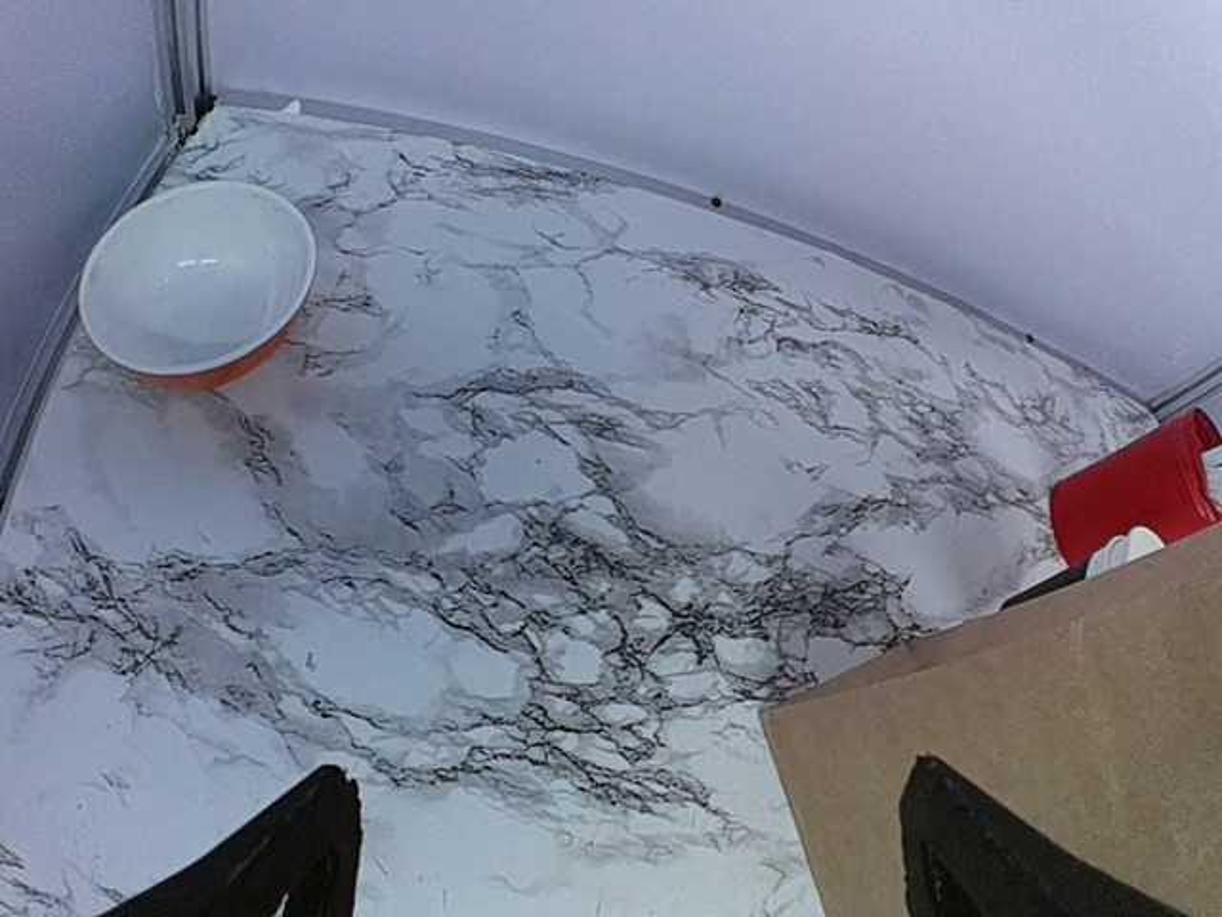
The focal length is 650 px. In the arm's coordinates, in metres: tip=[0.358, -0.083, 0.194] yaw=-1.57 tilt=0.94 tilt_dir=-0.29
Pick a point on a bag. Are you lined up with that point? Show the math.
Bag: pixel (1072, 702)
Where the gripper would land if lowered vertically: (470, 777)
Offset right in the image ≈ 0.164 m
Offset up in the image ≈ 0.011 m
Image right, in the arm's axes = (cos(yaw), sin(yaw)) = (cos(-1.57), sin(-1.57)) = (0.001, -1.000)
Image up, in the arm's axes = (-sin(yaw), cos(yaw)) = (1.000, 0.001)
Move = offset right · image right + offset up · image up = 0.164 · (0.001, -1.000) + 0.011 · (1.000, 0.001) = (0.011, -0.164) m
Goal = tip + move = (0.358, -0.083) + (0.011, -0.164) = (0.369, -0.247) m
Distance to move = √(0.011² + (-0.164)²) = 0.164 m
Lined up (within 0.02 m)? 0.164 ≥ 0.02, so no
